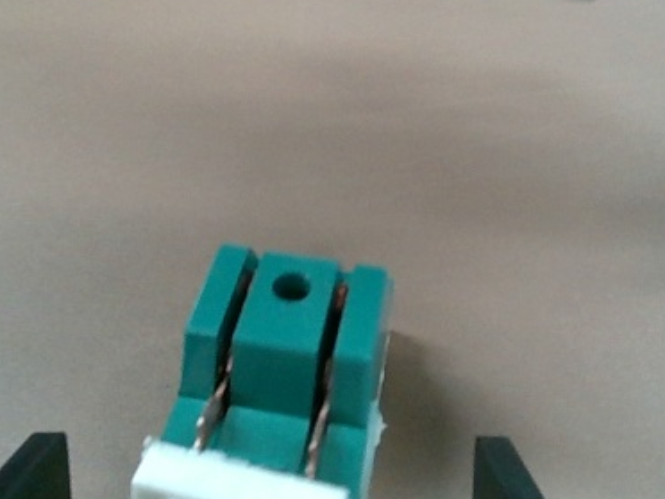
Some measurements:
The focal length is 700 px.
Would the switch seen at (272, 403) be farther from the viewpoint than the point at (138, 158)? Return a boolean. false
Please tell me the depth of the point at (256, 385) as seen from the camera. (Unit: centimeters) 14.8 cm, roughly.
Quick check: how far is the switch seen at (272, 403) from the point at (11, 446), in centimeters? I get 7.7 cm.
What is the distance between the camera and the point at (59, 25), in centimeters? Somewhere near 33.6 cm.
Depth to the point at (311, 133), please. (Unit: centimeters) Around 27.7 cm.
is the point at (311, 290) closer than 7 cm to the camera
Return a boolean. false
